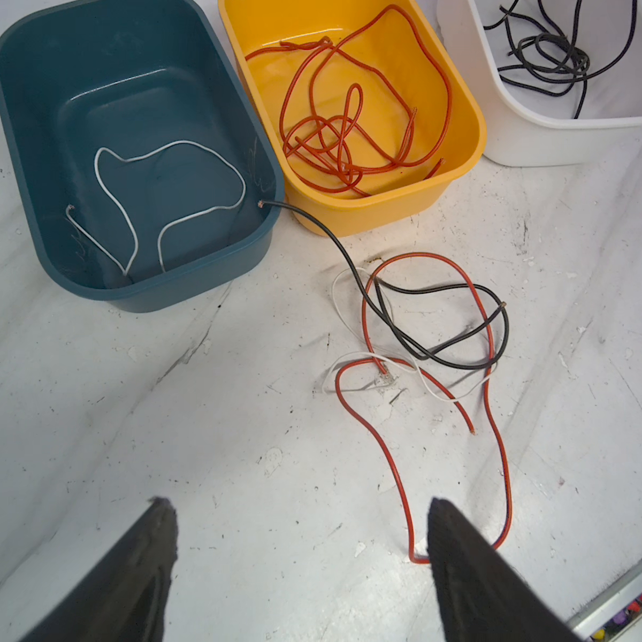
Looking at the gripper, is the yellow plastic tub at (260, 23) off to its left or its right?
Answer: left
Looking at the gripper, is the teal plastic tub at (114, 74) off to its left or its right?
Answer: left
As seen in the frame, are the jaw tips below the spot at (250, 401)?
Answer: yes
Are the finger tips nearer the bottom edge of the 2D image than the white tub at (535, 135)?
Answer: yes
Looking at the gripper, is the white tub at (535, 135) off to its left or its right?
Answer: right
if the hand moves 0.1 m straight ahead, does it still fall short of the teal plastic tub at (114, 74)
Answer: yes
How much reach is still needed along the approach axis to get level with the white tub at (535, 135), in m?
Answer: about 0.265 m
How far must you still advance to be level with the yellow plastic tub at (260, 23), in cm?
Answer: about 36.9 cm
